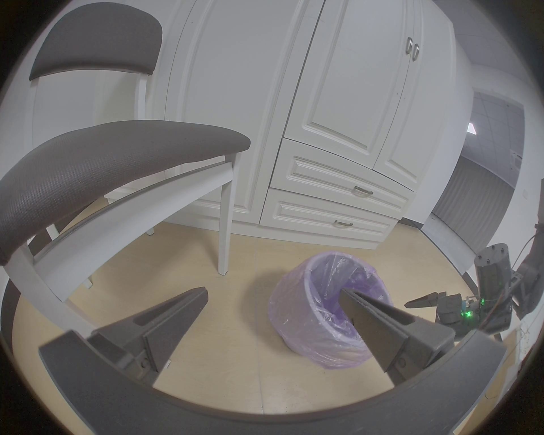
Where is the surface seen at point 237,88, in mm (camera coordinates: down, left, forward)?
(-385, 102, 342)

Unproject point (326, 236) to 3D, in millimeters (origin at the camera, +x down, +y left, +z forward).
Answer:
(98, -282, 731)

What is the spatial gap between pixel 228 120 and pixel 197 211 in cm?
37.5

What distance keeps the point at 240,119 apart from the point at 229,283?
535mm

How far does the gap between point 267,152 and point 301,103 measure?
0.195 meters

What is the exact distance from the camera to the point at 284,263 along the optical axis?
0.604 metres

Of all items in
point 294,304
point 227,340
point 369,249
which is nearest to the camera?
point 294,304

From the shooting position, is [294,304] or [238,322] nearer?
[294,304]

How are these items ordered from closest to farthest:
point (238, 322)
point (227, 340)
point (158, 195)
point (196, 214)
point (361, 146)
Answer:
1. point (158, 195)
2. point (227, 340)
3. point (238, 322)
4. point (361, 146)
5. point (196, 214)

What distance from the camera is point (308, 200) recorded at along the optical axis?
23.09 inches

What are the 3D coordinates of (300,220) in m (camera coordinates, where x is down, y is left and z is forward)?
(0.011, -0.130, 0.650)

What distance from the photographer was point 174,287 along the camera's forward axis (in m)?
0.390

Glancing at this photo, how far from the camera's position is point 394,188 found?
0.571m

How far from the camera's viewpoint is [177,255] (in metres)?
0.487

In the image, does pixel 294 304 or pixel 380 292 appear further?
pixel 380 292

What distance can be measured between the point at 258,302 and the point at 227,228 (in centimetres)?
26.2

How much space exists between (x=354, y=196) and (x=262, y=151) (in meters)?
0.432

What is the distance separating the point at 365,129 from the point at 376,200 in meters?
0.337

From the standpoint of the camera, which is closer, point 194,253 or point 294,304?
point 294,304

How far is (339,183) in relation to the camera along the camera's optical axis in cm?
54.7

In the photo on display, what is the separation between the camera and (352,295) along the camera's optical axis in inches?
2.93

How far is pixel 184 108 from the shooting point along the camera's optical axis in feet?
1.158

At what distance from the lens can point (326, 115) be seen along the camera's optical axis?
0.405 m
